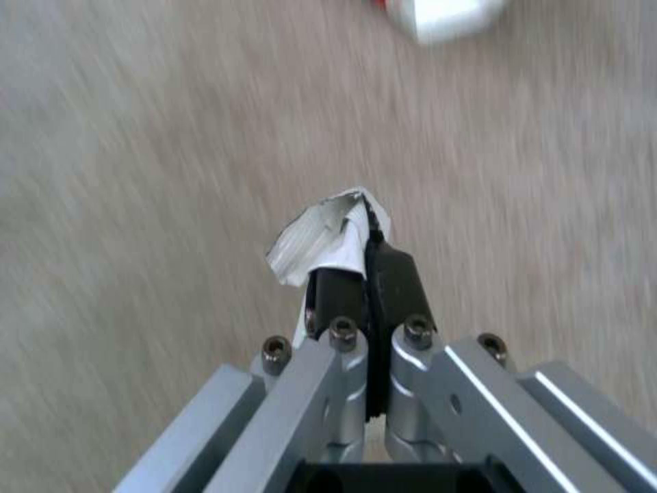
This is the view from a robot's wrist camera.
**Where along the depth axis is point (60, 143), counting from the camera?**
Roughly 217 mm.

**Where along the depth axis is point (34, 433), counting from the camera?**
Roughly 165 mm.

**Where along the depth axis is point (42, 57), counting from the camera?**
Roughly 238 mm.

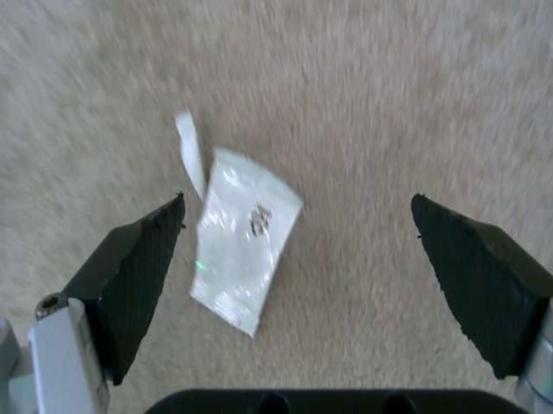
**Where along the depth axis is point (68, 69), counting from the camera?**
Roughly 204 mm.

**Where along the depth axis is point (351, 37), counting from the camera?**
Roughly 193 mm.

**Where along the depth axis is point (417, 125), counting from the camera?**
Roughly 185 mm.

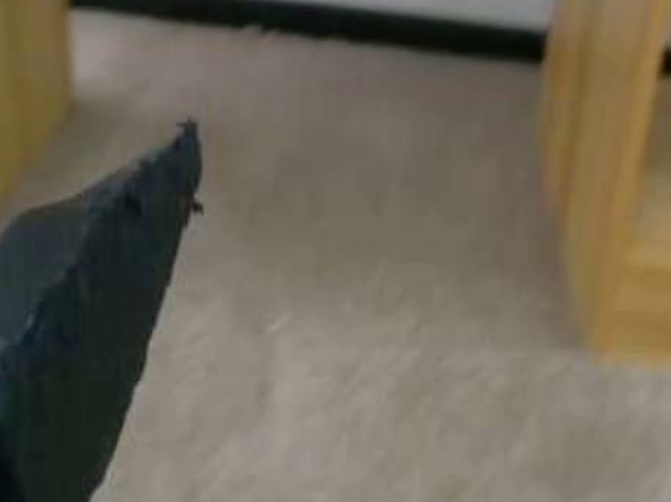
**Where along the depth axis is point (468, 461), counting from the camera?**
Roughly 589 mm.

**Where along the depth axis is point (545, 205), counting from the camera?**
Roughly 860 mm.

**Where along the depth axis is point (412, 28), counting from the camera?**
Roughly 1163 mm.

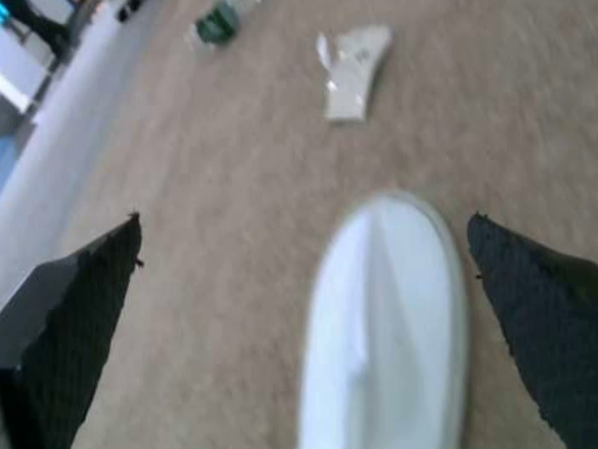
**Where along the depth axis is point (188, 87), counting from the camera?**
Roughly 741 mm.

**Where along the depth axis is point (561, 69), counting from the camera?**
Roughly 251 mm.

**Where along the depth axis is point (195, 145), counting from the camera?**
Roughly 589 mm.

